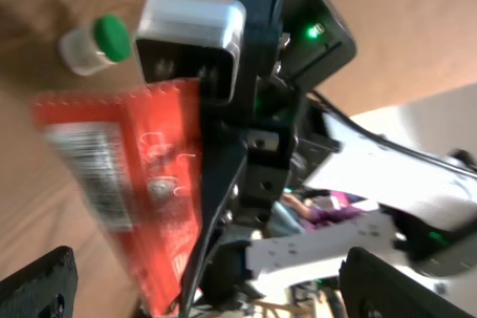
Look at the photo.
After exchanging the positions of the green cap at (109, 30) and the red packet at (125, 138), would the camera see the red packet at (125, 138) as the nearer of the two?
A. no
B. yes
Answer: A.
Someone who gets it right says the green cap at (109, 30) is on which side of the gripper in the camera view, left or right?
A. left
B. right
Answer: A.
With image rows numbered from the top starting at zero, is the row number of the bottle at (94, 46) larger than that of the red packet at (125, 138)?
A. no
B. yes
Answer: A.
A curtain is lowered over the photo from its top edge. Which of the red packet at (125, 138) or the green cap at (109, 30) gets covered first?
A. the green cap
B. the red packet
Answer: A.
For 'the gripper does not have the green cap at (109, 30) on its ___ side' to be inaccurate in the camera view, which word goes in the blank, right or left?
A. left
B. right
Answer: A.
